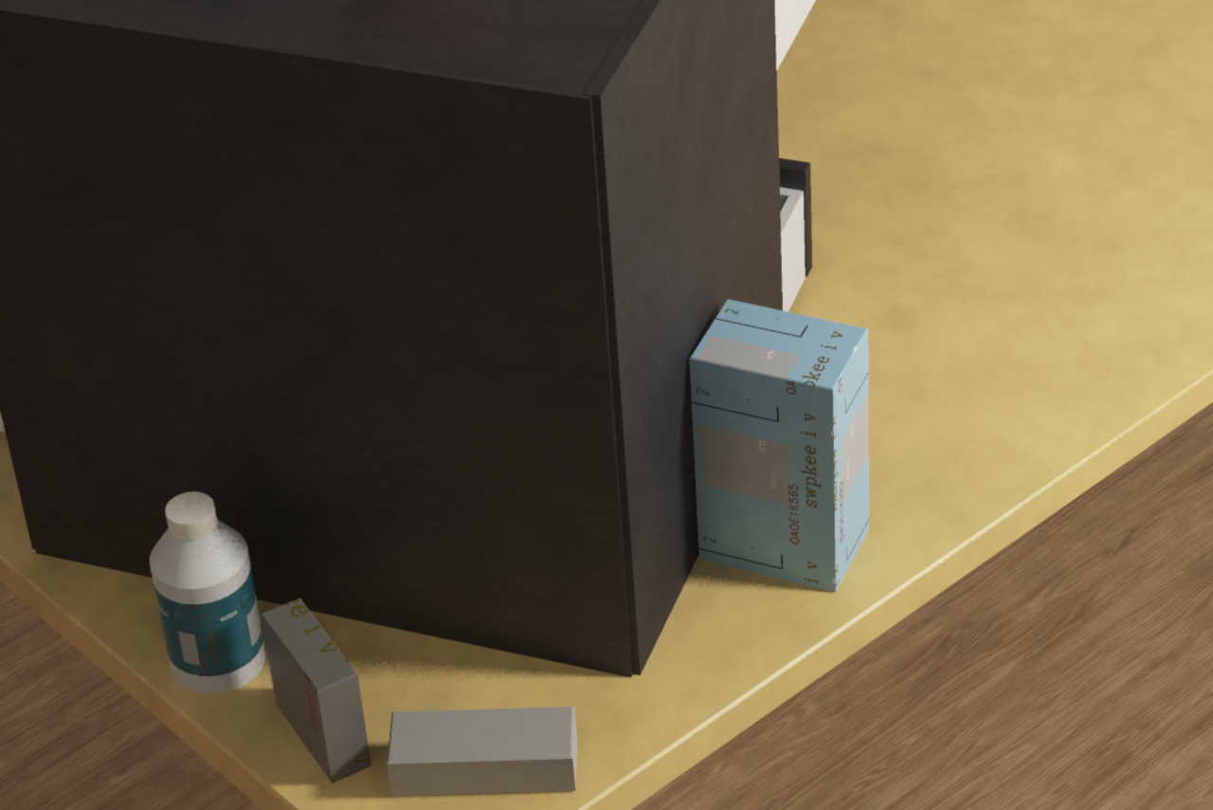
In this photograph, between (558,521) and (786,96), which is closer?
(558,521)

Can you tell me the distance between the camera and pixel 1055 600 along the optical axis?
312.6cm

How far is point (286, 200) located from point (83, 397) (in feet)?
0.810

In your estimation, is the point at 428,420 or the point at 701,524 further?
the point at 701,524

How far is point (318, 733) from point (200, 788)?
1152mm

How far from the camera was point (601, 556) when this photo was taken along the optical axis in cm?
188.6

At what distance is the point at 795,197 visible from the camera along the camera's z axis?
2.186 m

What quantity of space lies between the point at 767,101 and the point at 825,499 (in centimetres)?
26.2

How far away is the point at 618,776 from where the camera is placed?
6.165ft

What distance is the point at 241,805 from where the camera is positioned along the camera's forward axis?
116.89 inches

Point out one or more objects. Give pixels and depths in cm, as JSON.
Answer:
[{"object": "block", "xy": [482, 751], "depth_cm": 186.0}, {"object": "box", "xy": [781, 443], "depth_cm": 193.3}]

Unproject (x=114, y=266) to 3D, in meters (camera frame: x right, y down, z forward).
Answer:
(-0.298, -0.083, 1.875)

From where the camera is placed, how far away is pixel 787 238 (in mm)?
2174

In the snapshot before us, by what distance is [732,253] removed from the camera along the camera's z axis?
1.980 m

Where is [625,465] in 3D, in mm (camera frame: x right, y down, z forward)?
(12, 36, 1837)

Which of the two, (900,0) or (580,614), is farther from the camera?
(900,0)

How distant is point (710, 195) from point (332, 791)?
431 millimetres

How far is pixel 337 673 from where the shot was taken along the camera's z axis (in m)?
1.848
